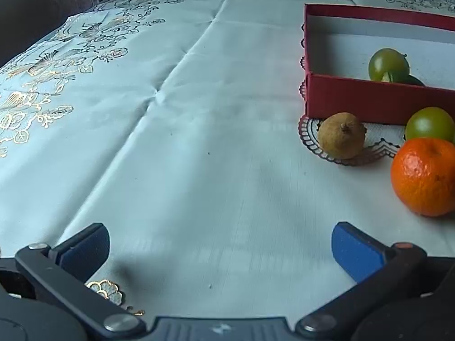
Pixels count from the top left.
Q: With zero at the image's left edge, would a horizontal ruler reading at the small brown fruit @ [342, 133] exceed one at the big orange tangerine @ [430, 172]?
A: no
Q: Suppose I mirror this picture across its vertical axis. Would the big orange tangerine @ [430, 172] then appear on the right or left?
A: left
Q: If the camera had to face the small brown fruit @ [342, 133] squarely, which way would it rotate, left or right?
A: right
